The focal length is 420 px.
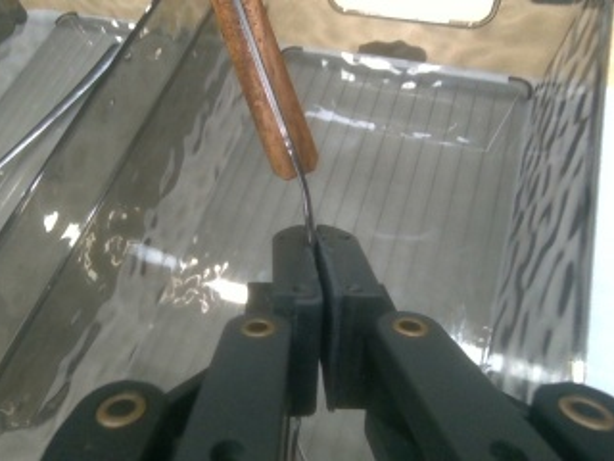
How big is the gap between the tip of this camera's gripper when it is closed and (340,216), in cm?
10.6

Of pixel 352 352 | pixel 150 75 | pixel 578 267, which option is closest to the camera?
pixel 352 352

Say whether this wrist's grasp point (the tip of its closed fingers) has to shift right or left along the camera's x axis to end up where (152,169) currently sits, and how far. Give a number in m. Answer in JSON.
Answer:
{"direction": "left", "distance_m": 0.063}

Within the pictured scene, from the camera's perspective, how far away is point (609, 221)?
0.208 metres

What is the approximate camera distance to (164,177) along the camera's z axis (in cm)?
17.5

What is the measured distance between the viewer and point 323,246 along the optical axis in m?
0.096

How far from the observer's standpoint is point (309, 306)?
0.077 meters

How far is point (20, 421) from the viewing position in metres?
0.129

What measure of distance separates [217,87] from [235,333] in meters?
0.161

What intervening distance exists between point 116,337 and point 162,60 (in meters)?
0.119

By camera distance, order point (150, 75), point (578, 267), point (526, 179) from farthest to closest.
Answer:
point (526, 179) → point (150, 75) → point (578, 267)

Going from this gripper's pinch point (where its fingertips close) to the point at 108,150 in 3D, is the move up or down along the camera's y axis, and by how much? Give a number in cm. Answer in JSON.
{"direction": "up", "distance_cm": 3.7}

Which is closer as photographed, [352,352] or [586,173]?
[352,352]

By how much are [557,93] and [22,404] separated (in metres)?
0.243

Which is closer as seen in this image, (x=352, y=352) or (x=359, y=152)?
(x=352, y=352)

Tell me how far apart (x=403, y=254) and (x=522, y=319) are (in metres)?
0.062

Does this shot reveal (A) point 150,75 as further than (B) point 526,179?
No

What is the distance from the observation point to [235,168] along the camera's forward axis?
0.230 m

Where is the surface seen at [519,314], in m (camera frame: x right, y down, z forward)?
(0.079, 0.031, 0.163)

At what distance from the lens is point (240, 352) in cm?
6.3

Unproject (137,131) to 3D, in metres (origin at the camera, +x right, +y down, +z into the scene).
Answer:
(-0.065, -0.038, 0.153)

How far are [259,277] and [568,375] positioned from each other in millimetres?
130

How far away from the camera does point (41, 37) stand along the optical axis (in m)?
0.288

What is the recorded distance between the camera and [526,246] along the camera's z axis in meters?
0.174

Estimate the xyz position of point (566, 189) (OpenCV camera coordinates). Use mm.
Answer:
(88, -14, 148)

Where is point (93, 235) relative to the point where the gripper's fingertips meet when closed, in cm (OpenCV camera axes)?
(-7.5, -0.5, 2.9)

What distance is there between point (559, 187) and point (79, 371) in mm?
190
